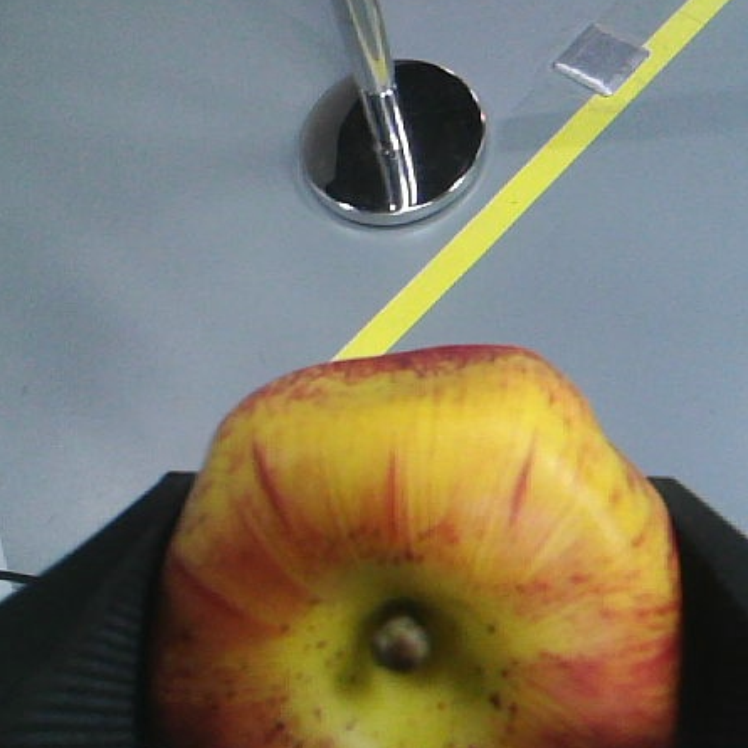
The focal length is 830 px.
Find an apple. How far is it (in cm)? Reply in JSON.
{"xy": [421, 563], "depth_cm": 9.4}
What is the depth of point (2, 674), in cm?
7.4
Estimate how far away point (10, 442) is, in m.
1.252
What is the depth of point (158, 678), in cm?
9.8
